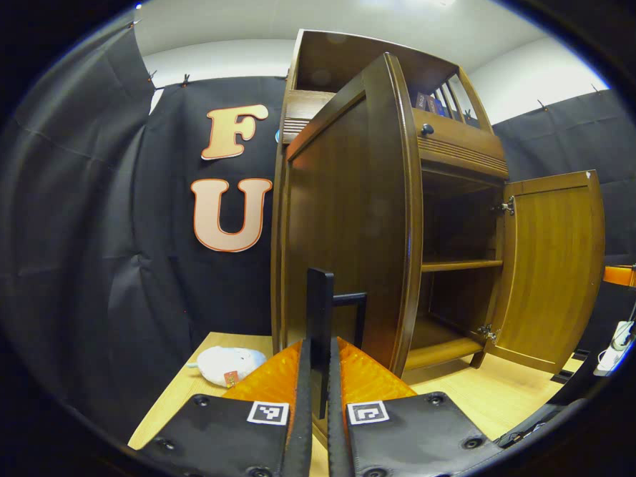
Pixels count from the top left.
Q1. Which would the camera see as farther away: point (439, 314) or point (466, 144)?
A. point (466, 144)
B. point (439, 314)
A1. B. point (439, 314)

Q2. Give me the depth of point (132, 224).
A. 7.9in
B. 14.5in
C. 26.4in
A2. C. 26.4in

Q3. What's the camera depth reading for point (405, 305)?
A. 8.8in
B. 2.3in
C. 17.3in
D. 4.5in
A3. D. 4.5in

Q4. If I'm looking through this camera, how far away is point (334, 76)?
A. 27.7in
B. 53.4in
A4. A. 27.7in

Q5. So is point (241, 124) further from the camera than 80in, would you say?
A. Yes
B. No
A5. B. No

Q6. How far away from the viewer does point (219, 373) sit?
A. 145.6in
B. 33.5in
C. 16.1in
D. 69.9in
A6. C. 16.1in

